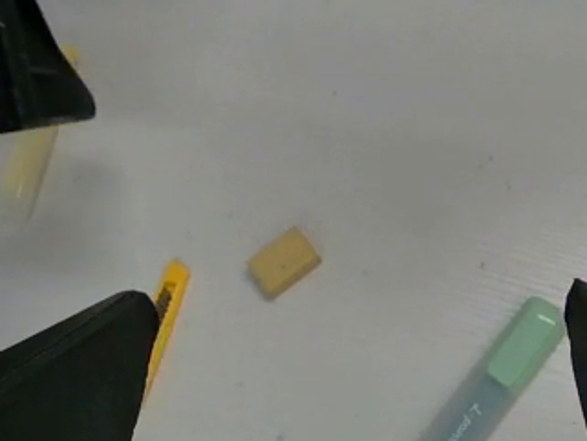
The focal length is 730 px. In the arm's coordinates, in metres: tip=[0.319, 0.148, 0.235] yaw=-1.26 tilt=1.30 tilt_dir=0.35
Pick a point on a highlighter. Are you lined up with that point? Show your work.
Highlighter: at (463, 425)
Spot straight below the gripper: (444, 432)
Offset right in the image ≈ 0.009 m
Offset up in the image ≈ 0.003 m
Image right, in the arm's axes = (cos(yaw), sin(yaw)) = (cos(-1.26), sin(-1.26)) = (0.306, -0.952)
Image up, in the arm's axes = (-sin(yaw), cos(yaw)) = (0.952, 0.306)
Move = offset right · image right + offset up · image up = 0.009 · (0.306, -0.952) + 0.003 · (0.952, 0.306) = (0.006, -0.008) m
Target = tip + move = (0.319, 0.148) + (0.006, -0.008) = (0.325, 0.140) m
Distance to move = √(0.006² + (-0.008)²) = 0.010 m
Lined up (within 0.02 m)? 0.010 < 0.02, so yes
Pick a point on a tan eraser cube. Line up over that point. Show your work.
Tan eraser cube: at (289, 258)
Spot straight below the gripper: (444, 432)
Offset right in the image ≈ -0.074 m
Offset up in the image ≈ 0.087 m
Image right, in the arm's axes = (cos(yaw), sin(yaw)) = (cos(-1.26), sin(-1.26)) = (0.306, -0.952)
Image up, in the arm's axes = (-sin(yaw), cos(yaw)) = (0.952, 0.306)
Move = offset right · image right + offset up · image up = -0.074 · (0.306, -0.952) + 0.087 · (0.952, 0.306) = (0.060, 0.097) m
Target = tip + move = (0.319, 0.148) + (0.060, 0.097) = (0.379, 0.245) m
Distance to move = √(0.060² + 0.097²) = 0.114 m
Lined up before the move (within 0.02 m)? 0.114 ≥ 0.02, so no
